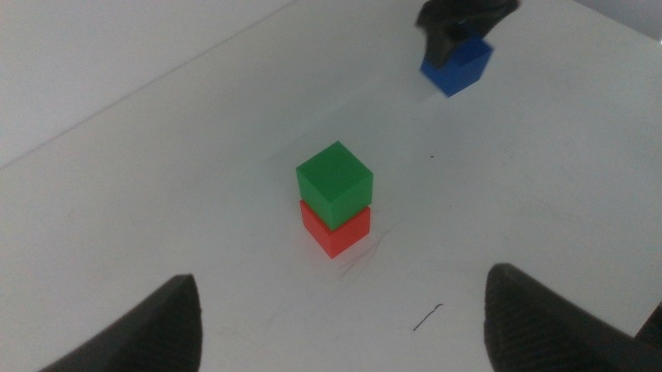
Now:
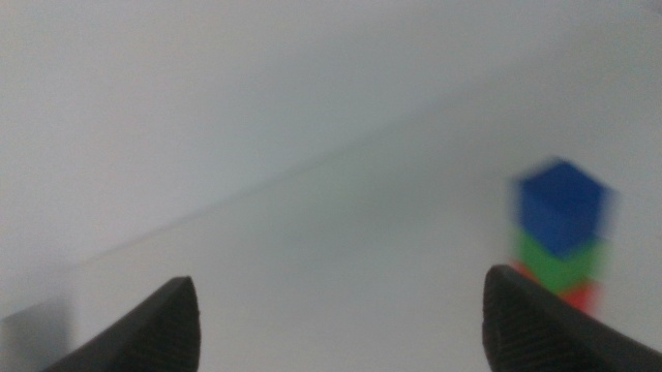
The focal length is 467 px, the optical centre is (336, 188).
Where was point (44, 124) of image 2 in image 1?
out of view
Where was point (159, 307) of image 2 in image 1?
on the gripper
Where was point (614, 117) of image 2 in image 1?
[383, 52]
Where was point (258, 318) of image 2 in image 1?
[42, 324]
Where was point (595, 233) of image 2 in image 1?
[360, 181]
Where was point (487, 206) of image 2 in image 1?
[278, 155]
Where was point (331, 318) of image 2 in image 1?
[128, 305]
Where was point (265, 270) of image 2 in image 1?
[42, 266]
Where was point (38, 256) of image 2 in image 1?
out of view
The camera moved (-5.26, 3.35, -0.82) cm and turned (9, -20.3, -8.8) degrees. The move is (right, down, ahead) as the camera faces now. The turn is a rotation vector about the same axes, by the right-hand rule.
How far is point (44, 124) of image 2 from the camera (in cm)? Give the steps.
In image 1: out of view, so can't triangulate
Estimated depth ≈ 53.2 cm
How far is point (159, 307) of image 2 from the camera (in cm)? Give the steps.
In image 1: it moves with the camera, so can't triangulate
Estimated depth ≈ 9.6 cm
